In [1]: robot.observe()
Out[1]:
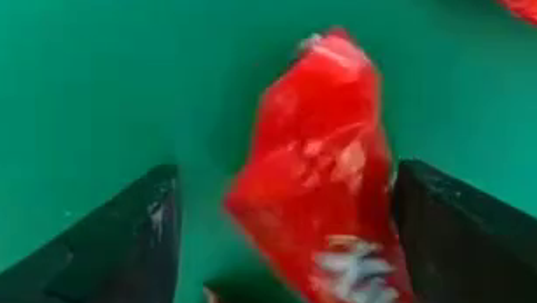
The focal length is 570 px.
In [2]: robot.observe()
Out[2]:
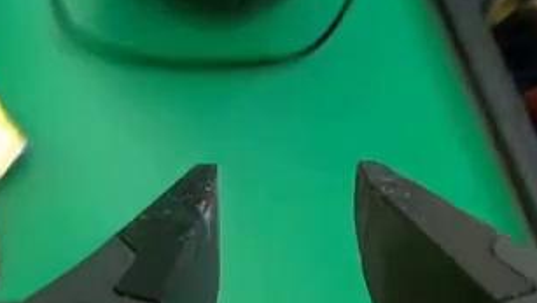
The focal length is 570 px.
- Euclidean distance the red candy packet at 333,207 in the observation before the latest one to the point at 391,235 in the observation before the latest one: 13 mm
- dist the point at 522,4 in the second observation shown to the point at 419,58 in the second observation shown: 693 mm
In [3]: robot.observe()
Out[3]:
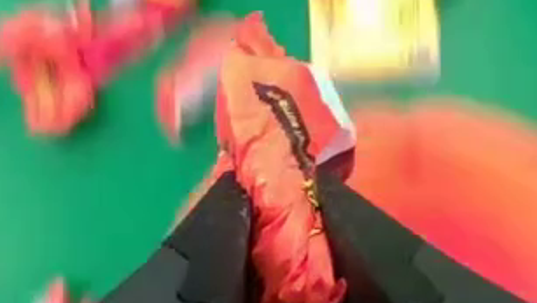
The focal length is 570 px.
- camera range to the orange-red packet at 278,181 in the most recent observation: 91 mm
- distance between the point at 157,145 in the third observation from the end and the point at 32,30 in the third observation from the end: 30 mm
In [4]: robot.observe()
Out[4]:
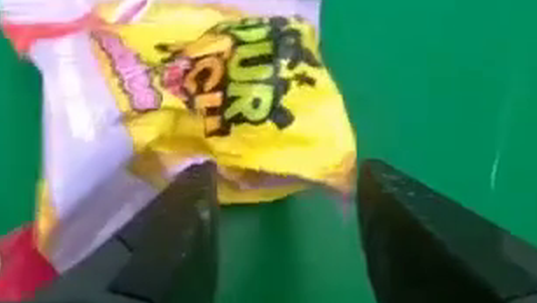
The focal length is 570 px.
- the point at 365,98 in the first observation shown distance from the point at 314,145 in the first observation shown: 12 mm
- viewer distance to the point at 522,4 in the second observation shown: 998 mm
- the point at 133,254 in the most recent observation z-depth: 69 mm
